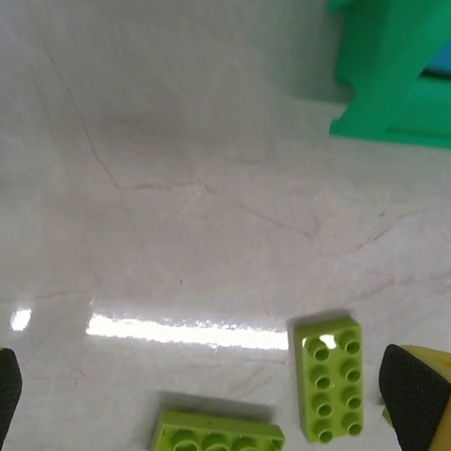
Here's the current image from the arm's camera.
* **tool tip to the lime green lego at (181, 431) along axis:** 1.9 in
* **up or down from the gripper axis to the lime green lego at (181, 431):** down
